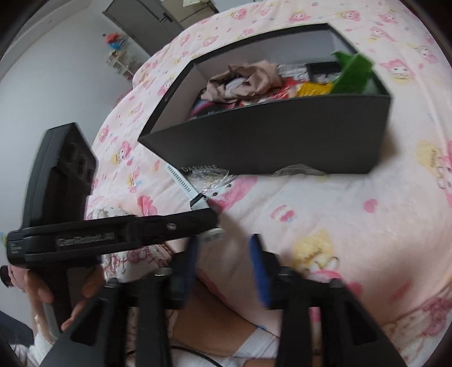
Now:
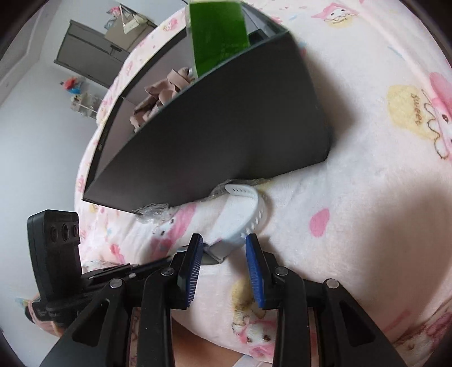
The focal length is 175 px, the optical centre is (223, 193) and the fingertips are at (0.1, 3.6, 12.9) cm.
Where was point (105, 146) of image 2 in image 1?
[169, 100]
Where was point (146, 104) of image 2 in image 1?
[222, 77]
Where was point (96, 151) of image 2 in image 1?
[161, 102]
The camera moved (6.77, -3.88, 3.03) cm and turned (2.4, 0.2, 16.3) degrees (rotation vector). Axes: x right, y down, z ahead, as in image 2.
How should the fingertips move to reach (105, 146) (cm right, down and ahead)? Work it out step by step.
Same point in image 1: (169, 100)
Lens distortion: too large to triangulate
Estimated depth ≈ 23.2 cm
Right of the camera ≈ -19.5 cm
Down from the camera ≈ -7.8 cm
Offset = (right, down, depth) - fingertips = (-19.5, -7.8, 23.2) - (0.1, 3.6, 12.9) = (-19.6, -11.4, 10.3) cm
Would closing now pinch that exact spot? no
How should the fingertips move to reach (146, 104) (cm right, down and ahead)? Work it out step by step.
Same point in image 1: (222, 77)
Lens distortion: too large to triangulate
Estimated depth ≈ 22.7 cm
Right of the camera ≈ -12.1 cm
Down from the camera ≈ -13.9 cm
Offset = (right, down, depth) - fingertips = (-12.1, -13.9, 22.7) - (0.1, 3.6, 12.9) = (-12.2, -17.5, 9.8) cm
Would closing now pinch that exact spot? no
